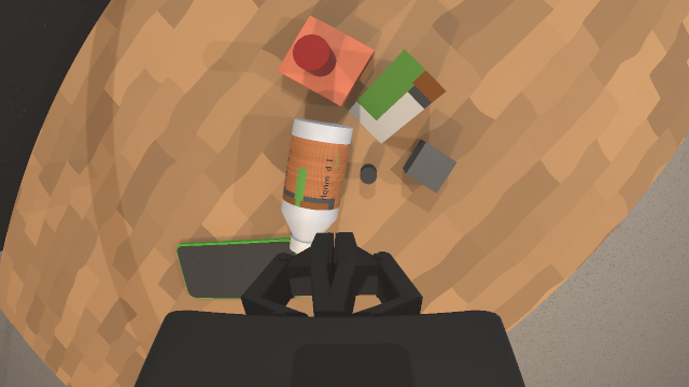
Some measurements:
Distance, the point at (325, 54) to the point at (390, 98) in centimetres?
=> approx. 8 centimetres
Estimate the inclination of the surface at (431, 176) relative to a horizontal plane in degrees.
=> approx. 0 degrees
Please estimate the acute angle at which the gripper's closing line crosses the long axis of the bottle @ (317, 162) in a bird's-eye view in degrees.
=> approx. 79 degrees
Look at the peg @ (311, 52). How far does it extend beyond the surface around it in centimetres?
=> approx. 5 centimetres
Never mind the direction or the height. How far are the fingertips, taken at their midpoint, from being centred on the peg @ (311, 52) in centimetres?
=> approx. 12 centimetres
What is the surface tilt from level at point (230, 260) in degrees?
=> approx. 0 degrees
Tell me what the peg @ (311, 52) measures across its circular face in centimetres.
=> approx. 3 centimetres
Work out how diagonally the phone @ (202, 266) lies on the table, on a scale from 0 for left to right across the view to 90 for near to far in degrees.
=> approx. 6 degrees
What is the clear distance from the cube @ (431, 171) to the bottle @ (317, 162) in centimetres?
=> approx. 6 centimetres
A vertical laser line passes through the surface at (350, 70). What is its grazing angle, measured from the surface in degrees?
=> approx. 90 degrees
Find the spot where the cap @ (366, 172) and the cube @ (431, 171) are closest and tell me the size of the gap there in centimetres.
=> approx. 3 centimetres
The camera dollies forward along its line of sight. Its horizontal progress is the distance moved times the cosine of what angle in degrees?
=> approx. 76 degrees
